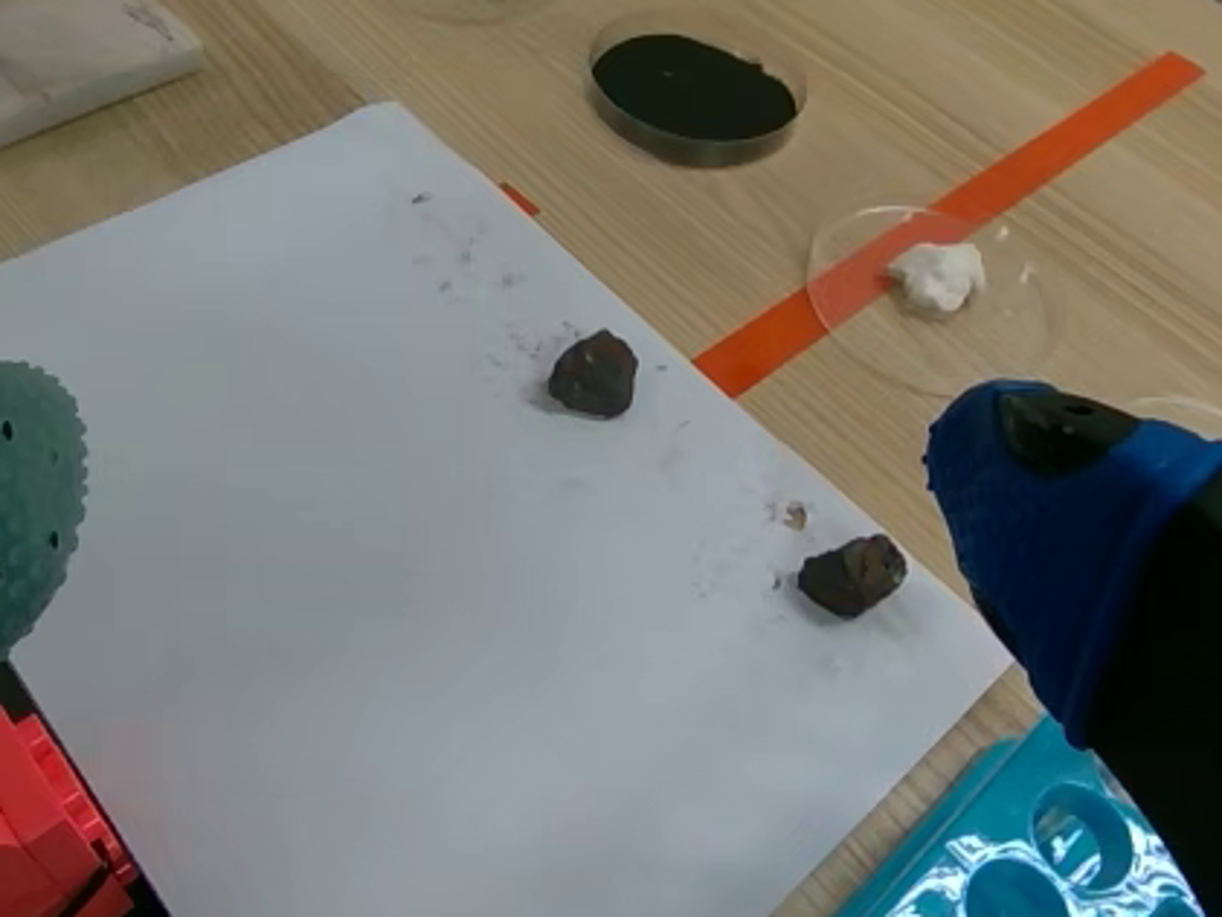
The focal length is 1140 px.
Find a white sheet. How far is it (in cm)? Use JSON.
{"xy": [338, 544], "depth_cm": 31.8}
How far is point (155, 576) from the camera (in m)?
0.305
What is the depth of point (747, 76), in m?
0.474
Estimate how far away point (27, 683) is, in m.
0.283
